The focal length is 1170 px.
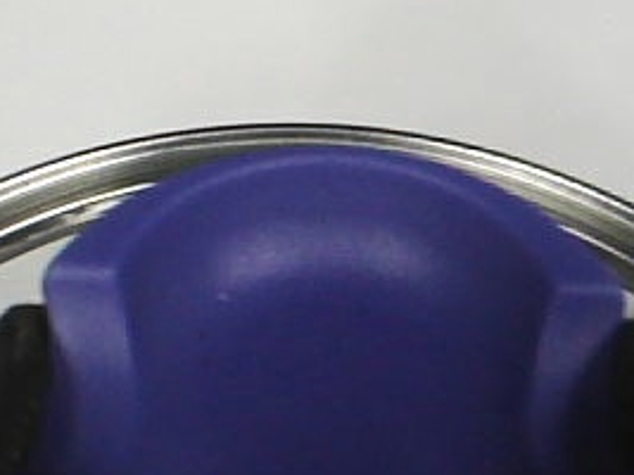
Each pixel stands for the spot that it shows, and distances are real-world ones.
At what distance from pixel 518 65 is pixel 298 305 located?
0.990 ft

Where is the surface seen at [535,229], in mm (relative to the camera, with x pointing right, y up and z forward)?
(22, 1, 119)

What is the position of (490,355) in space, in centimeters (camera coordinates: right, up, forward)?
(1.7, -1.1, 11.6)

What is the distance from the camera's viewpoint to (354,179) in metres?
0.125

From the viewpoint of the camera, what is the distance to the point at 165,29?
1.230ft

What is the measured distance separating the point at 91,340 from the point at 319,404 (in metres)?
0.022

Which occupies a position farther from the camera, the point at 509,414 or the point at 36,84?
the point at 36,84

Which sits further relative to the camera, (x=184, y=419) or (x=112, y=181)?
(x=112, y=181)

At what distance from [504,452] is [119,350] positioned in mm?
36

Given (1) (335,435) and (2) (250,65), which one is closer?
(1) (335,435)

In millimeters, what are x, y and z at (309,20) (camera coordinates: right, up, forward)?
(-2, 71, 382)

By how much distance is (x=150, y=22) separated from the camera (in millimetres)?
373

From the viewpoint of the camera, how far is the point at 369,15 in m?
0.384

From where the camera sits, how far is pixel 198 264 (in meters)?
0.119

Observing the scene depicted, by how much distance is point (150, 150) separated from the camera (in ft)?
0.651

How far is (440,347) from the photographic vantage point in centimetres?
11.7

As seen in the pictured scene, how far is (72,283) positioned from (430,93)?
1.004 ft

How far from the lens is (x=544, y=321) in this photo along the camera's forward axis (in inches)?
4.43

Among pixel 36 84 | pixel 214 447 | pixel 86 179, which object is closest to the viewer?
pixel 214 447

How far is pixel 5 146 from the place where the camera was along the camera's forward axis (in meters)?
0.392

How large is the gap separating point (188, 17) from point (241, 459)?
0.280 m

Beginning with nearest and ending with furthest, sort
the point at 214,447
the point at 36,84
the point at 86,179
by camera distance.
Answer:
1. the point at 214,447
2. the point at 86,179
3. the point at 36,84
